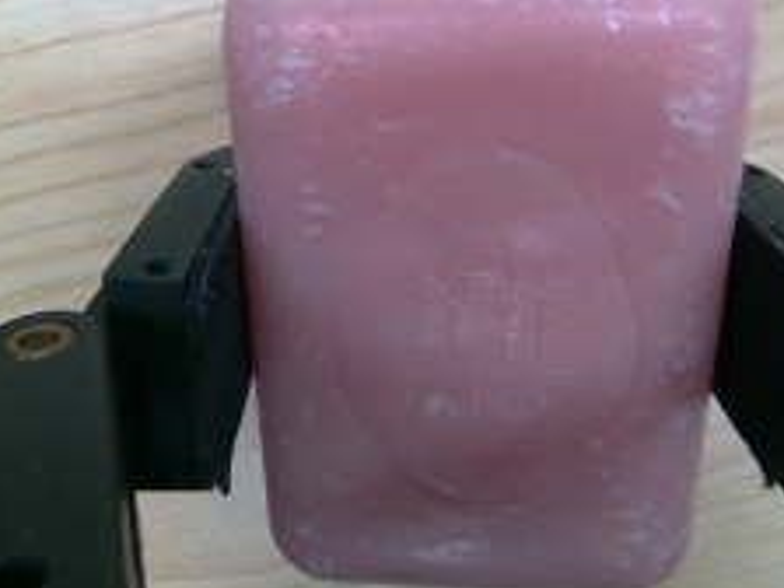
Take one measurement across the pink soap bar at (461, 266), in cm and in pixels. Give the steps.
Actual size ≈ 5.0 cm
Edges: (246, 266), (726, 266)
Apparent size = 726 − 246 = 480 px
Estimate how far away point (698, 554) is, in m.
0.132
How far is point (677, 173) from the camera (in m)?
0.072
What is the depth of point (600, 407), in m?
0.080
